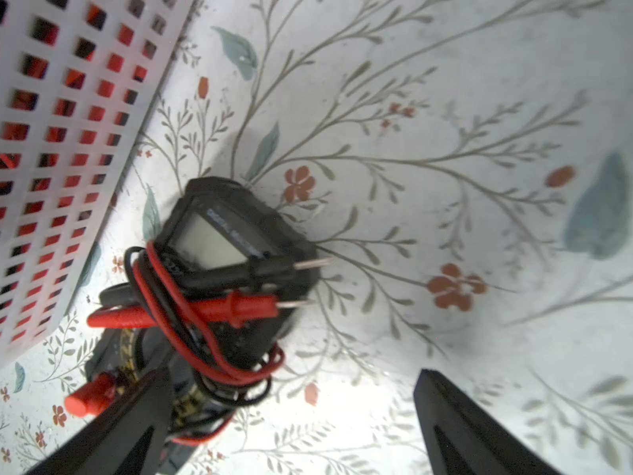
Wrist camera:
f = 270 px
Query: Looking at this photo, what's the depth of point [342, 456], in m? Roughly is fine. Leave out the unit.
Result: 0.13
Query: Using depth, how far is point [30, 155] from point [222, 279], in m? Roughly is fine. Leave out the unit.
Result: 0.08
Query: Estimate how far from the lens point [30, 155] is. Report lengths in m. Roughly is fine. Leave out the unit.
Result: 0.09
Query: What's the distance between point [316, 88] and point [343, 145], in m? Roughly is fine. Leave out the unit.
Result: 0.03
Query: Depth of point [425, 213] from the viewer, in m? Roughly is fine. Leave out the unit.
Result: 0.11
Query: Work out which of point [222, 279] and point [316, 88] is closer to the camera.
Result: point [222, 279]
